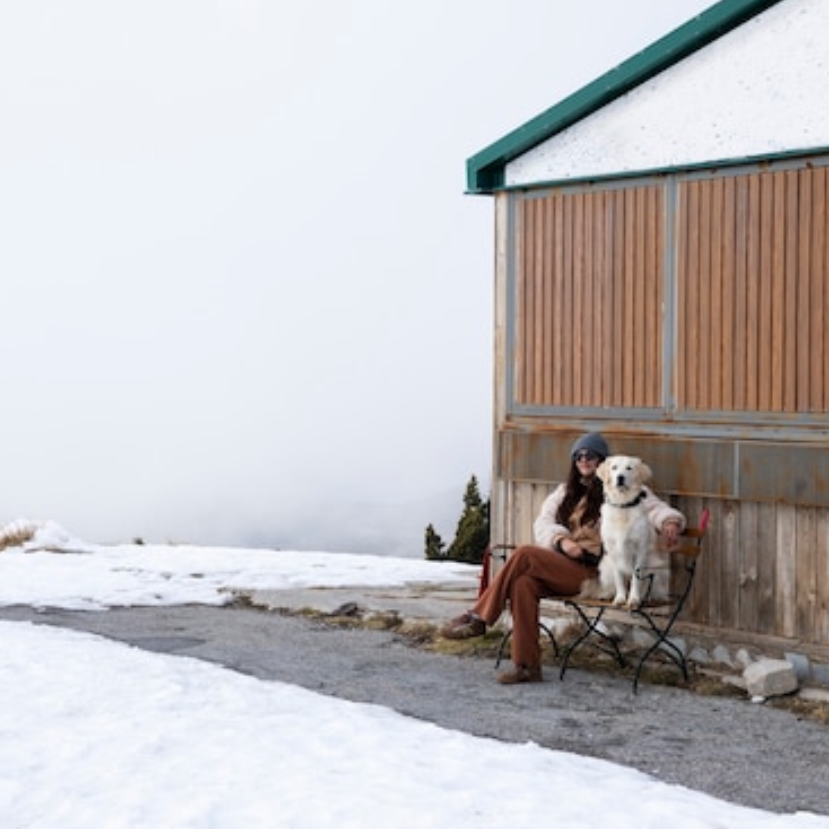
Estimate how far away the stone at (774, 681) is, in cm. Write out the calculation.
Endpoints: (742, 678), (798, 678)
Actual span ≈ 32.3 cm
Span in pixels = 798 - 742 = 56 px
Focal length ≈ 1410 px
Depth = focal length × actual span / span in pixels = 1410 × 32.3 / 56 = 813.3 cm
